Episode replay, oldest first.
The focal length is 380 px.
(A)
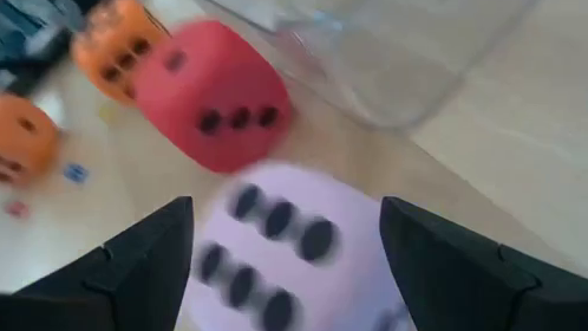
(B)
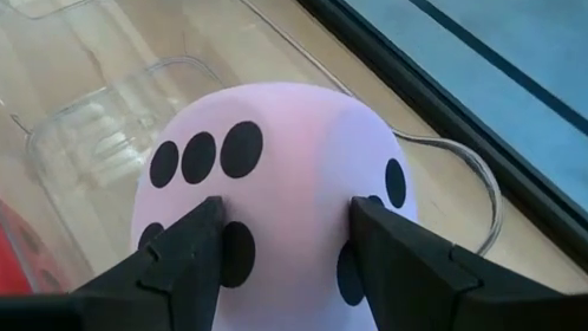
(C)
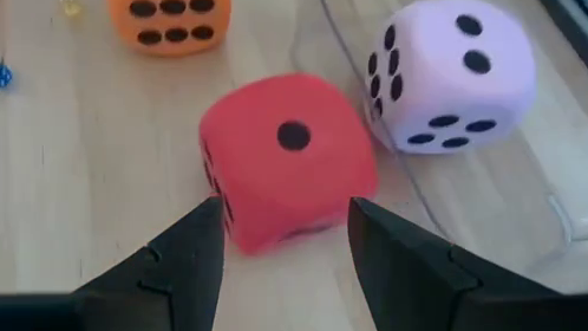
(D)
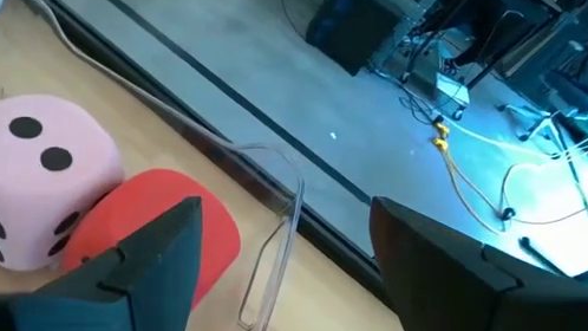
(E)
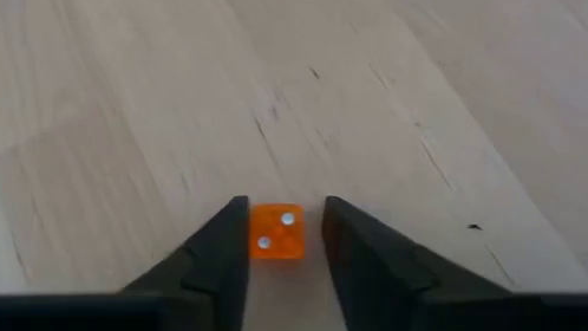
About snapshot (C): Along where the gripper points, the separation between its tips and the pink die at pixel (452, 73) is 12 cm.
